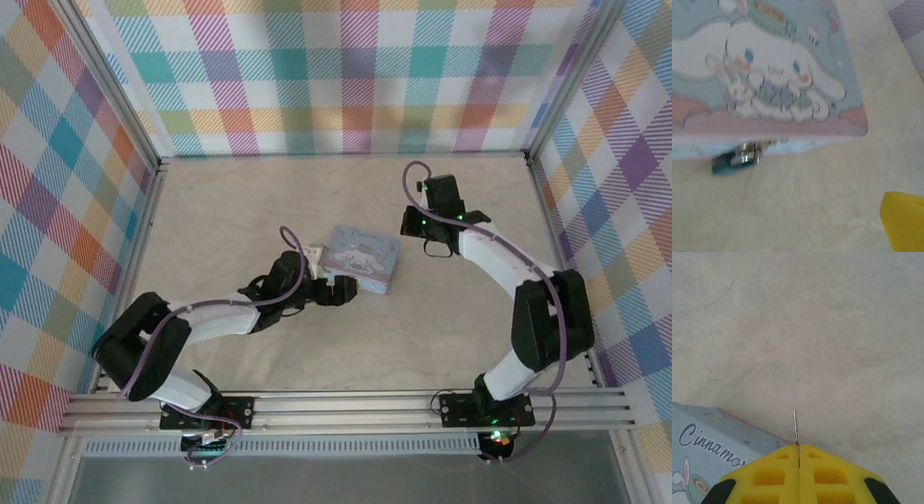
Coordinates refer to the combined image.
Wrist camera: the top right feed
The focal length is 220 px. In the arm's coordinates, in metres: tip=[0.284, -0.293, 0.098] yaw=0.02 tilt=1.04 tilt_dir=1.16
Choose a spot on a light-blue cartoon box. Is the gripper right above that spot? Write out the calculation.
Light-blue cartoon box: at (730, 57)
Going straight down, the gripper lands at: (700, 213)
Error right in the image ≈ -0.022 m (measured in the arm's xy plane; from this camera angle, the point appears right of the landing spot)
Error up in the image ≈ 0.069 m
Image right, in the arm's axes = (cos(yaw), sin(yaw)) = (cos(0.02), sin(0.02)) = (1.000, 0.020)
Image up, in the arm's axes = (-sin(yaw), cos(yaw)) = (-0.020, 1.000)
Move = error right * image right + error up * image up = -0.022 * (1.000, 0.020) + 0.069 * (-0.020, 1.000) = (-0.023, 0.069) m
New position = tip + move = (0.284, -0.293) + (-0.023, 0.069) = (0.261, -0.224) m
Length of the move = sqrt((-0.023)^2 + 0.069^2) = 0.073 m
Lined up (within 0.02 m)? 0.073 >= 0.02, so no
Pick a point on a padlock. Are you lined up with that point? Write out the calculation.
Padlock: at (735, 160)
Going straight down, the gripper lands at: (700, 213)
Error right in the image ≈ 0.008 m
Error up in the image ≈ 0.031 m
Image right, in the arm's axes = (cos(yaw), sin(yaw)) = (cos(0.02), sin(0.02)) = (1.000, 0.020)
Image up, in the arm's axes = (-sin(yaw), cos(yaw)) = (-0.020, 1.000)
Move = error right * image right + error up * image up = 0.008 * (1.000, 0.020) + 0.031 * (-0.020, 1.000) = (0.007, 0.031) m
New position = tip + move = (0.284, -0.293) + (0.007, 0.031) = (0.291, -0.262) m
Length of the move = sqrt(0.007^2 + 0.031^2) = 0.032 m
Lined up (within 0.02 m)? 0.032 >= 0.02, so no
